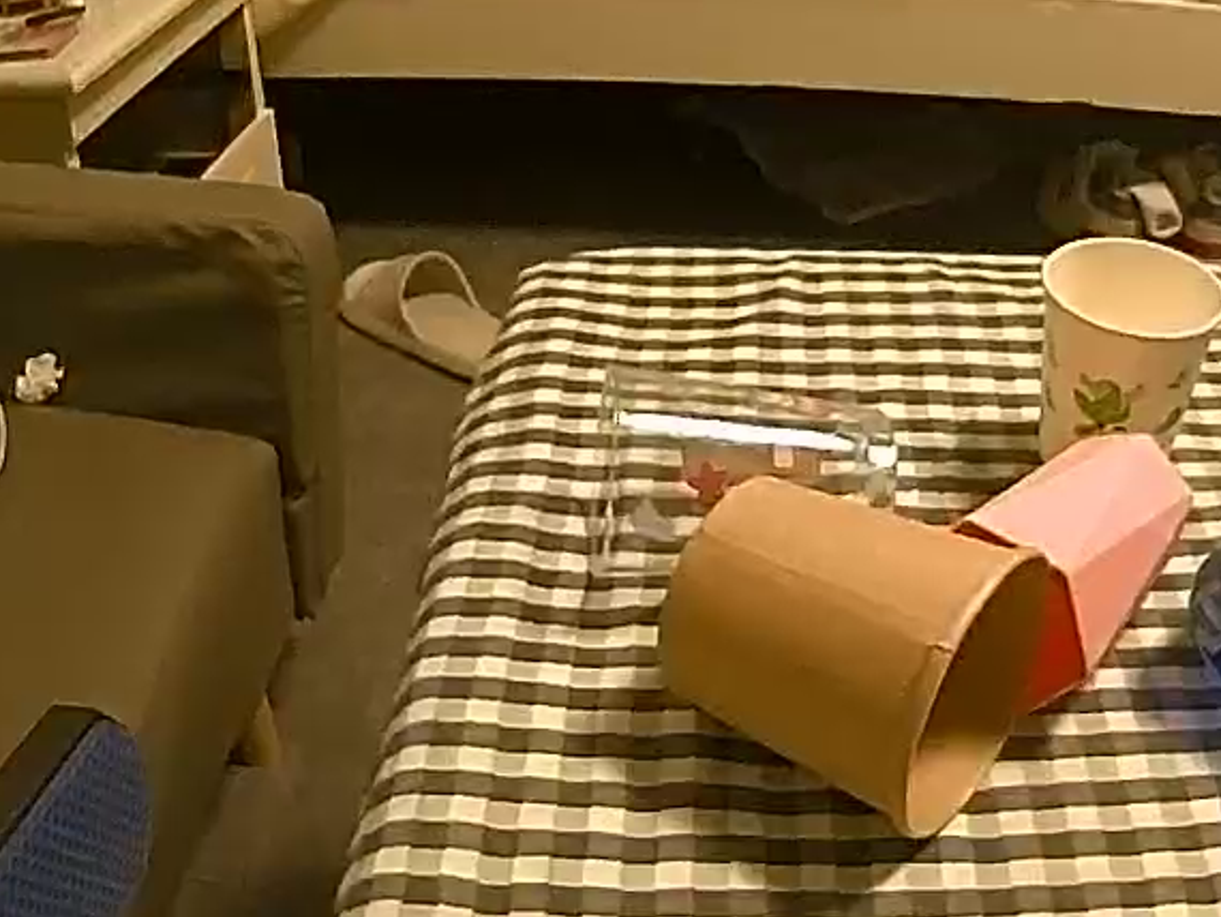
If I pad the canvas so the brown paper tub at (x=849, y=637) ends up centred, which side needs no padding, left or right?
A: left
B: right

A: left

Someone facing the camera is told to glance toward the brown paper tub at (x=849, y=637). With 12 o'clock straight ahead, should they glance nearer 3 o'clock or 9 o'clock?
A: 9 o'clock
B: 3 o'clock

A: 9 o'clock

